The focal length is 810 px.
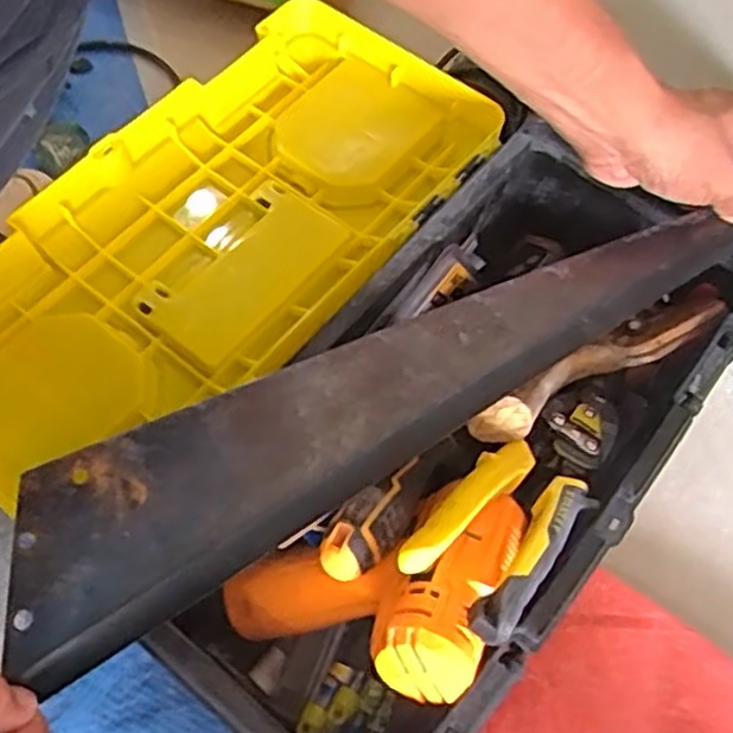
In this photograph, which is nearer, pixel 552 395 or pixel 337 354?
pixel 337 354

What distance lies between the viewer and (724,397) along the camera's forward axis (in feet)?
1.975

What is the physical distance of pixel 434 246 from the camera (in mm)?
489

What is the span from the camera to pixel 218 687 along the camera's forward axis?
0.394 metres

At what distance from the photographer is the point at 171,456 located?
1.351 ft

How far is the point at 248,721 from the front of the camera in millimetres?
388

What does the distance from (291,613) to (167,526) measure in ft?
0.330

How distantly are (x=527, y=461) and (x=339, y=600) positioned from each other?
0.418 feet

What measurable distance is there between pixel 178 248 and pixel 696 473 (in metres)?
0.399

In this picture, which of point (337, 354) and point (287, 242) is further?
point (287, 242)

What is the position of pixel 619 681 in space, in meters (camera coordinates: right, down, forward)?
(0.159, 0.197, 0.509)

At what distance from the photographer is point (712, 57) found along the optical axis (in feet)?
1.811

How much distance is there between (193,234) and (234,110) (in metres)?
0.109

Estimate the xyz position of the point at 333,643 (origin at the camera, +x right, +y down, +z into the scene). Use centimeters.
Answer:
(-1.9, 15.9, 47.2)

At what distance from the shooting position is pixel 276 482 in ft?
1.341

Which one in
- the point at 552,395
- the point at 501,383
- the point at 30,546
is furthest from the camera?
the point at 552,395

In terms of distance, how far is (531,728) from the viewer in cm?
50.3

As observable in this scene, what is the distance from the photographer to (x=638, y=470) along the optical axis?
16.93 inches

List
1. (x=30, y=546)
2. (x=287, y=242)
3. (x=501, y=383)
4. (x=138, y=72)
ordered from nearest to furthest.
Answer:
1. (x=30, y=546)
2. (x=501, y=383)
3. (x=287, y=242)
4. (x=138, y=72)

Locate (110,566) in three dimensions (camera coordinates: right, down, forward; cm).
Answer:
(-12.1, 9.4, 39.0)

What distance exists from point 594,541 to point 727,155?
0.220 meters

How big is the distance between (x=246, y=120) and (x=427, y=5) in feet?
0.881
